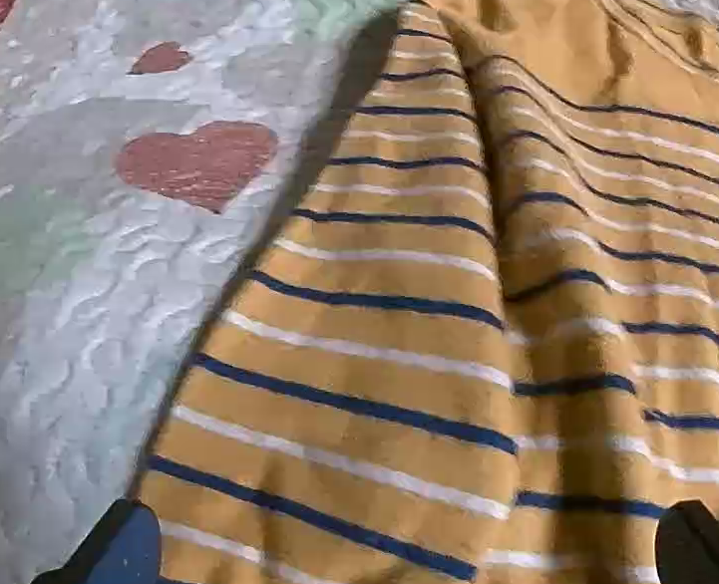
(1) Does point 241,415 lie farther from the camera than point 597,10?
Solution: no
(2) In this picture, how far from the camera is point 475,174?
Solution: 257 millimetres or so.
(3) Give the depth of point 544,344 relative to the camera.
Solution: That's 209 millimetres.
(4) Report the depth value at point 345,575.
Solution: Approximately 176 millimetres.
(5) I'd like the distance from the camera to point 365,583.
Solution: I'd estimate 172 millimetres.
(6) What distance separates point 72,84 from point 544,344?
Solution: 375 millimetres
(7) Point 241,415 from point 365,583, distance?
Solution: Somewhere around 75 millimetres.
